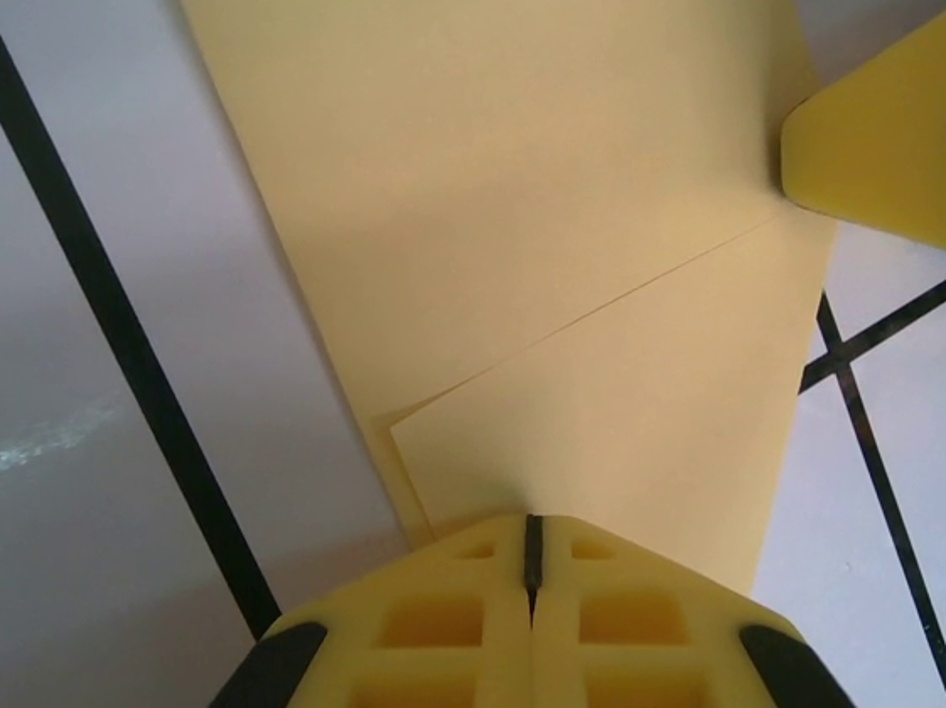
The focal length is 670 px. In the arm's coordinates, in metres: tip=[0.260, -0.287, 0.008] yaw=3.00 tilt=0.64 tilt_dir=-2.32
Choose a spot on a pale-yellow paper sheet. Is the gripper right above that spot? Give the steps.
Pale-yellow paper sheet: at (505, 108)
Going straight down, the gripper lands at: (526, 545)
Offset right in the picture ≈ -0.004 m
Offset up in the picture ≈ 0.063 m
Picture right, in the arm's axes = (cos(yaw), sin(yaw)) = (cos(3.00), sin(3.00)) = (-0.990, 0.141)
Picture up, in the arm's axes = (-sin(yaw), cos(yaw)) = (-0.141, -0.990)
Move = offset right × picture right + offset up × picture up = -0.004 × (-0.990, 0.141) + 0.063 × (-0.141, -0.990) = (-0.005, -0.063) m
Target = tip + move = (0.260, -0.287) + (-0.005, -0.063) = (0.255, -0.350) m
Distance to move = √((-0.005)² + (-0.063)²) = 0.063 m
Lined up (within 0.02 m)? 0.063 ≥ 0.02, so no
